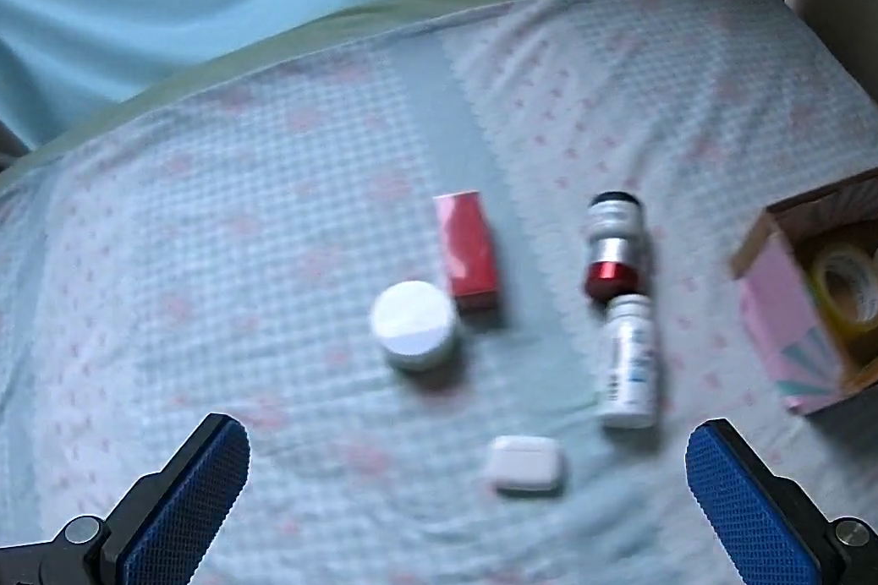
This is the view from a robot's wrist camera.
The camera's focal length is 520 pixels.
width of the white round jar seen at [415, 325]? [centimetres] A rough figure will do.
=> The white round jar seen at [415, 325]: about 7 cm.
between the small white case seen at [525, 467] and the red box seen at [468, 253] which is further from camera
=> The red box, it's more distant.
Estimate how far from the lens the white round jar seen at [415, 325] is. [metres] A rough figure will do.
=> 0.42 m.
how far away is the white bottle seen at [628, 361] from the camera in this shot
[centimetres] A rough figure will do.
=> It's about 39 cm away.
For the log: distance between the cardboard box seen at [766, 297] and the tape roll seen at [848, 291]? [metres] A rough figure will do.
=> Approximately 0.14 m.
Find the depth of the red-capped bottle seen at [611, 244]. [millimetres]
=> Approximately 443 mm.
